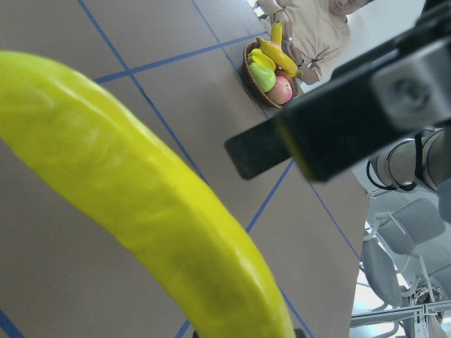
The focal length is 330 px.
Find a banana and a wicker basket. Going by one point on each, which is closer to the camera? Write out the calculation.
Banana: at (65, 126), depth ≈ 10.4 cm
Wicker basket: at (249, 81), depth ≈ 92.7 cm
Comparison: 10.4 < 92.7
Closer to the camera: banana
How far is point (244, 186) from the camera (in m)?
0.753
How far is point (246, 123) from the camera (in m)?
0.871
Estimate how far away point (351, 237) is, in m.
1.081
